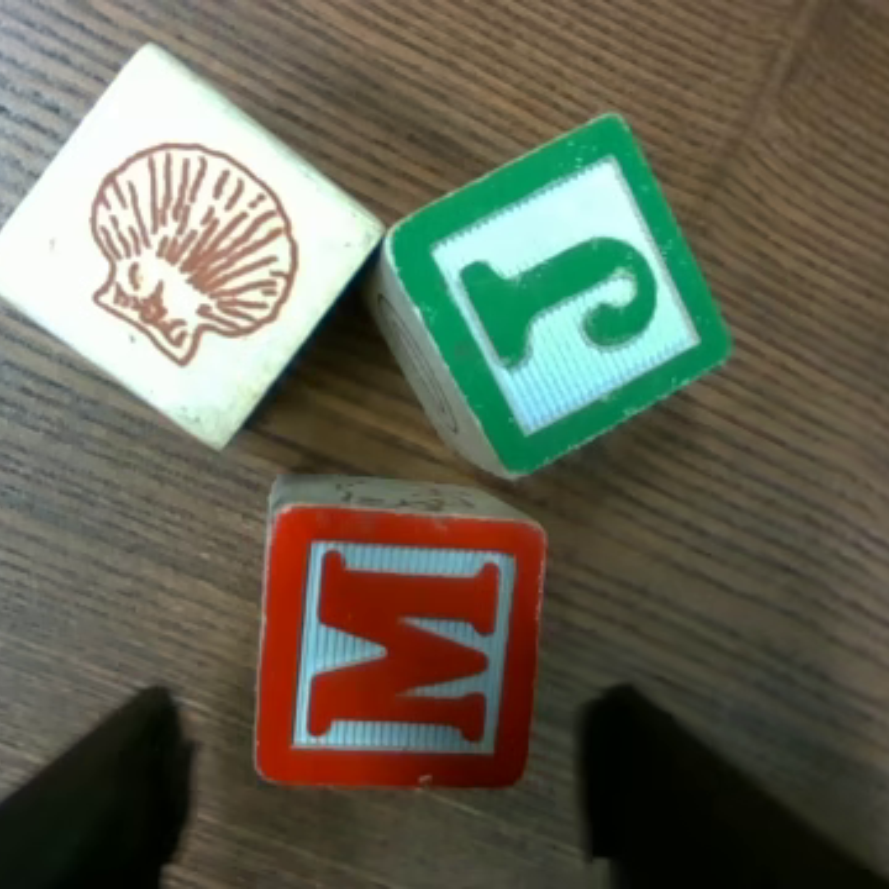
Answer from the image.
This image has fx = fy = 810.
distance gripper fingertips→the green cube at column 546, row 312? Use centimetres.
Answer: 5.2 cm
How far is it from the fingertips to the red-and-white neighbour cube at column 403, row 576? Use centimetres.
Answer: 2.3 cm
